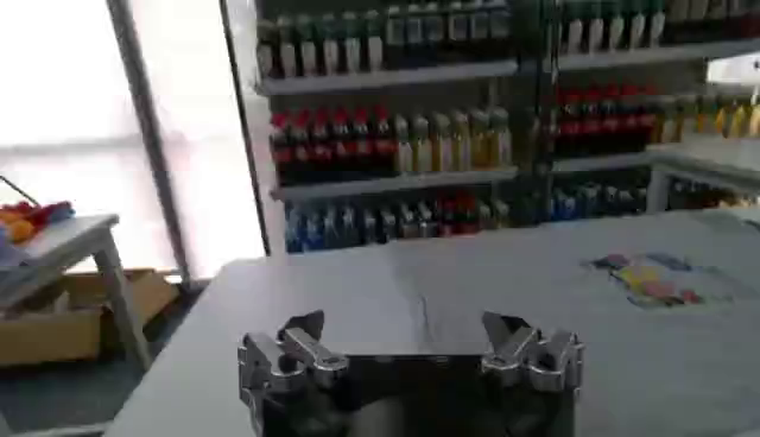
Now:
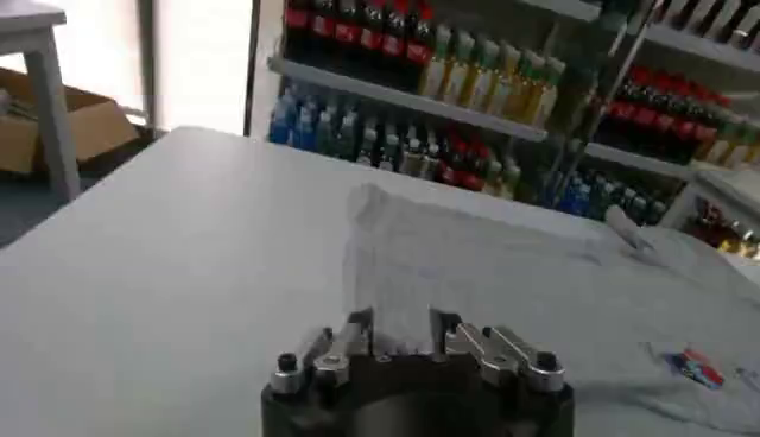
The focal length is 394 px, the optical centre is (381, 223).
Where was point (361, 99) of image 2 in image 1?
[353, 197]
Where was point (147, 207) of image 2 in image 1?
[223, 321]
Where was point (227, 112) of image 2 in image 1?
[247, 246]
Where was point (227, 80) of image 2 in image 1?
[240, 219]
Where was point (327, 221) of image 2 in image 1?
[345, 293]
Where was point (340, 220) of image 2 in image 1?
[354, 289]
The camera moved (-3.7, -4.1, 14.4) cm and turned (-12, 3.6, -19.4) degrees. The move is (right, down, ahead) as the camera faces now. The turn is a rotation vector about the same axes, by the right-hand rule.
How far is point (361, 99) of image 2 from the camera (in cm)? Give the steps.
Match in image 1: (353, 197)
Lens distortion: small
Without the rotation = (353, 197) rotated by (12, -3.6, 19.4) degrees = (352, 100)
Disparity in x = 352 - 361 = -9 px, too small to triangulate
Depth by eye ≈ 138.1 cm
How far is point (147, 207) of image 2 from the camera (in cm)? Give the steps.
Match in image 1: (223, 321)
Lens distortion: small
Without the rotation = (223, 321) rotated by (12, -3.6, 19.4) degrees = (186, 177)
Disparity in x = 186 - 147 = 39 px
Pixels from centre = 186 - 381 = -195 px
Depth = (focal length × move right - pixels from centre × move ahead) / disparity = (394 × (-3.7) - (-195) × 14.4) / 39 = (-1457.8 - (-2808)) / 39 = 1350.2 / 39 = 34.6 cm
